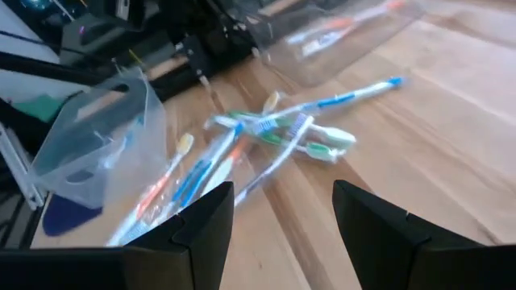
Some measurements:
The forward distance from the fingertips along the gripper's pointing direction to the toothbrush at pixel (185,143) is 9.5 inches.
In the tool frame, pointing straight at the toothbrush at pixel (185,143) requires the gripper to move down.
